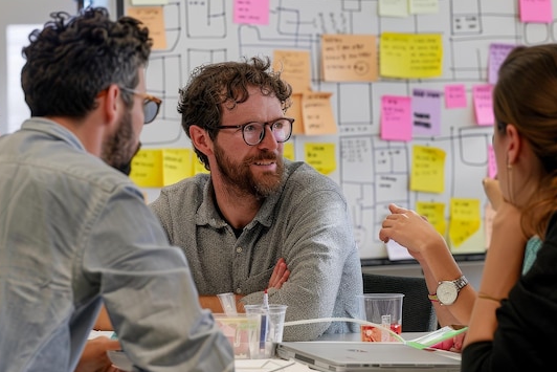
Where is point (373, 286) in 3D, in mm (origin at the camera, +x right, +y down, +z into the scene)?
(295, 313, 4845)

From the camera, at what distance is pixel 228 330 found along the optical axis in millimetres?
3294

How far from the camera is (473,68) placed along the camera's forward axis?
6.91 metres

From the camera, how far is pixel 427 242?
3.72 meters

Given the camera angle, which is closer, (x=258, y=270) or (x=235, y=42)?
(x=258, y=270)

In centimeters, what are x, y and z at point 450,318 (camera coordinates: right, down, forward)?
(42, 32, 382)

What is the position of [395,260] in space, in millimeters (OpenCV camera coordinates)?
(499, 318, 6643)

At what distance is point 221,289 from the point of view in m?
4.42

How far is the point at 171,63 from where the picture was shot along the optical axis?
6460 millimetres

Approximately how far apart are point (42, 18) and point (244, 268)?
96.7 inches

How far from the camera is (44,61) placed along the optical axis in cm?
276

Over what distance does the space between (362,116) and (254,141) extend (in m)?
2.17

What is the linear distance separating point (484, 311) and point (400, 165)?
405 centimetres

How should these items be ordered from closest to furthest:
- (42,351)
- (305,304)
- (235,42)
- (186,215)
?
(42,351) → (305,304) → (186,215) → (235,42)

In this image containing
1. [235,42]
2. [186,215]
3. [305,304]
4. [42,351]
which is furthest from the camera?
[235,42]

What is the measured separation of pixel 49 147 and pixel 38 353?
36 cm

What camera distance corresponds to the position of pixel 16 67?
6.45m

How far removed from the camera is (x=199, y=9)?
6.49 meters

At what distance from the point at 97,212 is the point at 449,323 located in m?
1.56

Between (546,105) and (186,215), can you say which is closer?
(546,105)

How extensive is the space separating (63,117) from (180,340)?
55cm

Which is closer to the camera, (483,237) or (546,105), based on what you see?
(546,105)

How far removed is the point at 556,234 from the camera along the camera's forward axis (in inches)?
99.3
